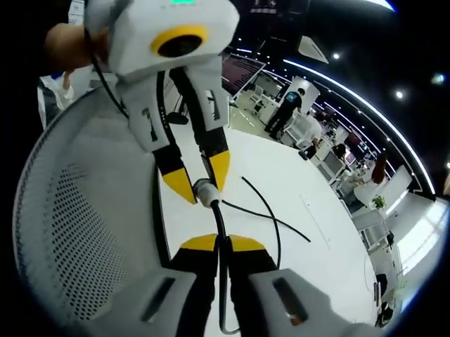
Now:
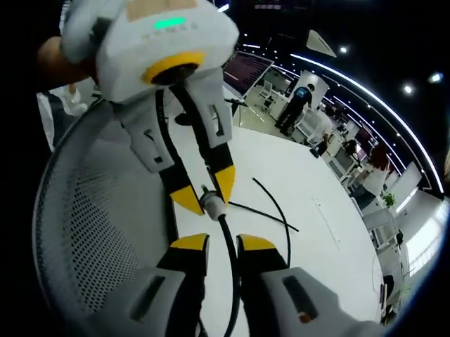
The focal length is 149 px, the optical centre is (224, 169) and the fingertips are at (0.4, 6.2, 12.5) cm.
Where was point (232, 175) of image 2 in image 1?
[227, 161]
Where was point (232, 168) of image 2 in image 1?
[227, 154]
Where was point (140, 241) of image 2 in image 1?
[126, 239]
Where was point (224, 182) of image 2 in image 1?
[218, 168]
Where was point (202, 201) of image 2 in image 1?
[195, 187]
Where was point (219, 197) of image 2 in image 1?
[212, 184]
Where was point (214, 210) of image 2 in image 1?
[206, 195]
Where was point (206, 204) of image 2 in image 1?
[199, 191]
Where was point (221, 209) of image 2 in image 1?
[214, 195]
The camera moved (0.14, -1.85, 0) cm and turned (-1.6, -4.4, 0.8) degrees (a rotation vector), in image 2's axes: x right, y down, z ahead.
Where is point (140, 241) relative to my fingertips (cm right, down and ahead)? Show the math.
Same point in image 1: (126, 239)
Lens distortion: too large to triangulate
Estimated depth ≈ 22.8 cm
Right of the camera ≈ -16.2 cm
Down from the camera ≈ 13.7 cm
Offset = (right, down, depth) − fingertips = (-16.2, 13.7, 22.8) − (0.4, 6.2, 12.5) = (-16.6, 7.5, 10.3) cm
Between the fingers? no
